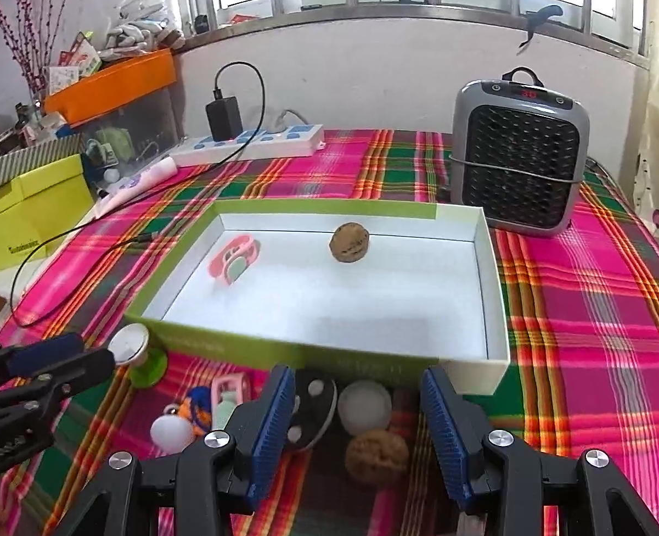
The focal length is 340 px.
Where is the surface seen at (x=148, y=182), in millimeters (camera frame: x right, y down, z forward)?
(-274, -131, 447)

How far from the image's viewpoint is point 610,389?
0.148 meters

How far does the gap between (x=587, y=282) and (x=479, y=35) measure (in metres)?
0.451

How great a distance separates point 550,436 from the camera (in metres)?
0.138

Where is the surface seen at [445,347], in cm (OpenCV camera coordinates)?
(7.1, 4.9, 19.5)

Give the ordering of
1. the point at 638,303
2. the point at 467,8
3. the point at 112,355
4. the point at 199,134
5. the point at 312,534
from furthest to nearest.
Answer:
the point at 199,134 > the point at 467,8 > the point at 638,303 > the point at 112,355 > the point at 312,534

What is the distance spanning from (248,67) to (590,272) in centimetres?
63.7

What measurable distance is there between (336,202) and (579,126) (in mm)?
211

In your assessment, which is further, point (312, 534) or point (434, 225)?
point (434, 225)

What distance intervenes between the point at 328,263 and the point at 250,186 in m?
0.183

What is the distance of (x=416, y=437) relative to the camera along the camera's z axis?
0.510ft

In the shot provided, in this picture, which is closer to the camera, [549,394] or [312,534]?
[312,534]

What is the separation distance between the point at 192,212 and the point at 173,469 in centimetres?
34.8

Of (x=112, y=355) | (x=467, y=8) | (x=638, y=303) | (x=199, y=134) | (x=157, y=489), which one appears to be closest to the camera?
(x=157, y=489)

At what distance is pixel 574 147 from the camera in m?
0.201

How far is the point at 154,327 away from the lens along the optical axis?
7.85 inches

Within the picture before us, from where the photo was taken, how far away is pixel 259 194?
0.380 metres

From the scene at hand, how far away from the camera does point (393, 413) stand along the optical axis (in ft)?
0.553

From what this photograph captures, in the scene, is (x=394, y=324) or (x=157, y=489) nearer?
(x=157, y=489)

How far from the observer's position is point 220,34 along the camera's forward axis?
52.3 cm

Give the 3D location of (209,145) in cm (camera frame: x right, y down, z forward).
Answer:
(-19.3, -19.7, 49.3)

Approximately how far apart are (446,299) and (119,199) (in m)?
0.459

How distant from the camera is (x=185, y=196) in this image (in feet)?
1.357
